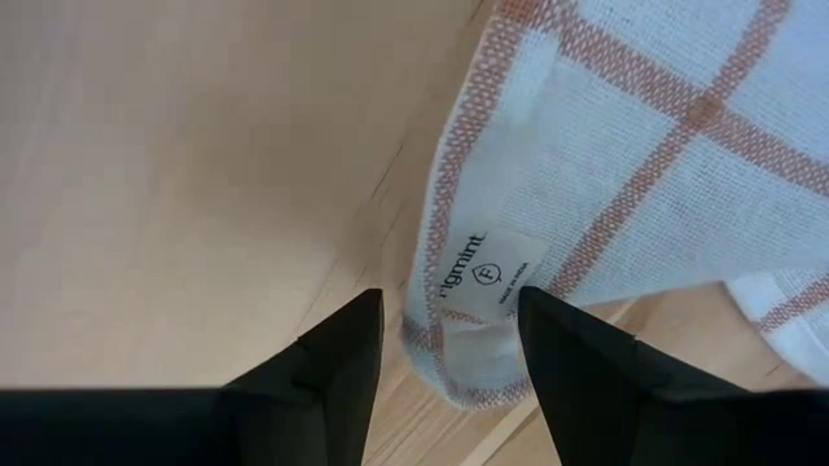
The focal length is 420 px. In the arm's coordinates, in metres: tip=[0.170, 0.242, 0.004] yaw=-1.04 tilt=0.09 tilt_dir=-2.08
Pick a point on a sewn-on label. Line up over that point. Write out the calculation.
Sewn-on label: pixel (494, 256)
Spot straight below the gripper: (453, 296)
Offset right in the image: about 0.011 m
Offset up in the image: about 0.012 m
Image right, in the arm's axes = (cos(yaw), sin(yaw)) = (cos(-1.04), sin(-1.04)) = (0.506, -0.862)
Image up, in the arm's axes = (-sin(yaw), cos(yaw)) = (0.862, 0.506)
Move = offset right * image right + offset up * image up = 0.011 * (0.506, -0.862) + 0.012 * (0.862, 0.506) = (0.016, -0.003) m
Target = tip + move = (0.170, 0.242) + (0.016, -0.003) = (0.186, 0.239) m
Distance to move = sqrt(0.016^2 + (-0.003)^2) = 0.016 m
Lined up before moving (within 0.02 m)? 0.016 < 0.02, so yes
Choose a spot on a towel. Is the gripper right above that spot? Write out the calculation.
Towel: pixel (628, 176)
Spot straight below the gripper: (453, 296)
Offset right in the image: about 0.043 m
Offset up in the image: about 0.032 m
Image right, in the arm's axes = (cos(yaw), sin(yaw)) = (cos(-1.04), sin(-1.04)) = (0.506, -0.862)
Image up, in the arm's axes = (-sin(yaw), cos(yaw)) = (0.862, 0.506)
Move = offset right * image right + offset up * image up = 0.043 * (0.506, -0.862) + 0.032 * (0.862, 0.506) = (0.049, -0.021) m
Target = tip + move = (0.170, 0.242) + (0.049, -0.021) = (0.219, 0.221) m
Distance to move = sqrt(0.049^2 + (-0.021)^2) = 0.053 m
Lined up (within 0.02 m)? 0.053 >= 0.02, so no
